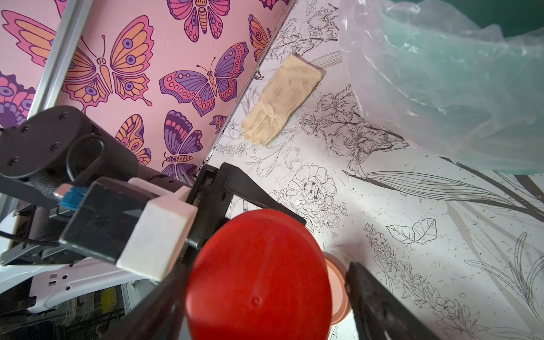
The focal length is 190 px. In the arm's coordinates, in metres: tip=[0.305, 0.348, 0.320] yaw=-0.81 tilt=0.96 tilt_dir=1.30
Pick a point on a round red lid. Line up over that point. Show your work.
Round red lid: at (259, 288)
Where the gripper would land: (268, 275)
Error right in the image: about 0.006 m (measured in the arm's xy plane; from this camera angle, the point appears left of the landing spot)
Error up in the image: about -0.002 m
Image right, in the arm's axes = (cos(yaw), sin(yaw)) = (cos(-0.81), sin(-0.81)) = (0.689, -0.724)
Image up, in the arm's axes = (-sin(yaw), cos(yaw)) = (0.724, 0.689)
Move = error right * image right + error up * image up = 0.006 * (0.689, -0.724) + (-0.002) * (0.724, 0.689) = (0.003, -0.006) m
Target = tip + move = (0.305, 0.348) + (0.003, -0.006) = (0.308, 0.342) m
Distance to move = sqrt(0.003^2 + (-0.006)^2) = 0.007 m
Already lined up (within 0.02 m)? 0.007 < 0.02, so yes
